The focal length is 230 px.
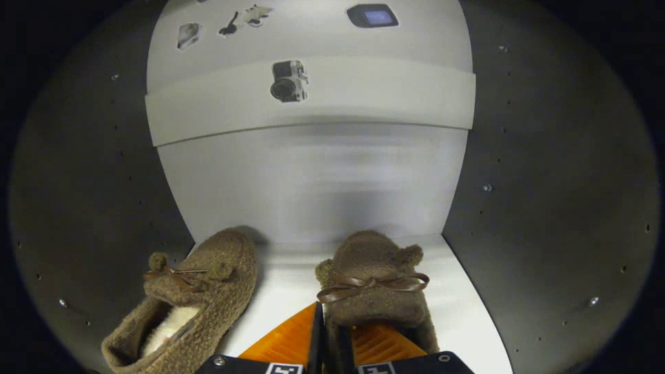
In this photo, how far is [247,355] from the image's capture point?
67 millimetres

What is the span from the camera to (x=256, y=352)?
7.0 centimetres

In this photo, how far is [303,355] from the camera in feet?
0.233

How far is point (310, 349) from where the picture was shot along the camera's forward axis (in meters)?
0.076

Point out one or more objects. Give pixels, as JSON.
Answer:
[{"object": "cabinet", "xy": [90, 217]}]

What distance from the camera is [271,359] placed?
66 mm

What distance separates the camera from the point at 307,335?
9.0 centimetres
